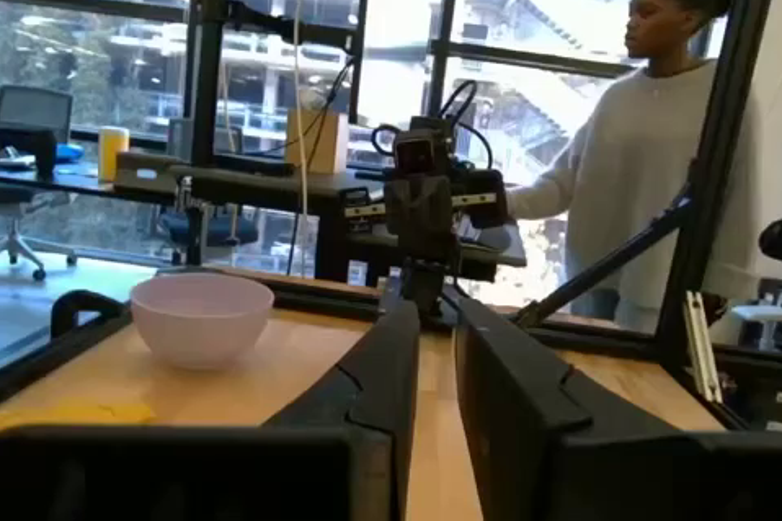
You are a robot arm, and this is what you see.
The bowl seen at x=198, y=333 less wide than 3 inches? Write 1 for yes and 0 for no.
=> 0
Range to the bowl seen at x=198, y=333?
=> That's 21.1 inches.
